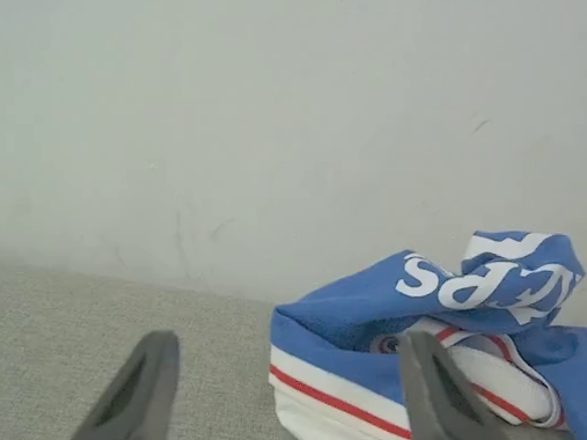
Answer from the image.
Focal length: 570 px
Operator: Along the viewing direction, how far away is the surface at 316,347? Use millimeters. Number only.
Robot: 270
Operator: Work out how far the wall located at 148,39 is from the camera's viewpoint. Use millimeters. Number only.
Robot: 459
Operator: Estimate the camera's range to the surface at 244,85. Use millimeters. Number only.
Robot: 467
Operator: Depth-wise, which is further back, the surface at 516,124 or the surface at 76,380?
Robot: surface at 516,124
